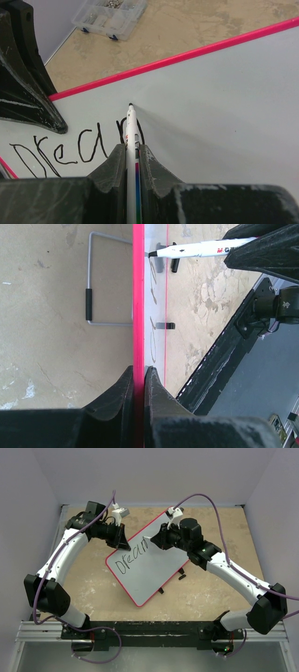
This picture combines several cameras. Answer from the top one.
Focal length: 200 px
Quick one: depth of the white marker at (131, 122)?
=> around 155 millimeters
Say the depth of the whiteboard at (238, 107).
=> around 170 millimeters
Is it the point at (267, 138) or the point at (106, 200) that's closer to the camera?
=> the point at (106, 200)
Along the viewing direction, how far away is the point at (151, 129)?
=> around 189 millimeters
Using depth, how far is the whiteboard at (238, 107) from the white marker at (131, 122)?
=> around 89 millimeters
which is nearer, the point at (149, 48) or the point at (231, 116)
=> the point at (231, 116)
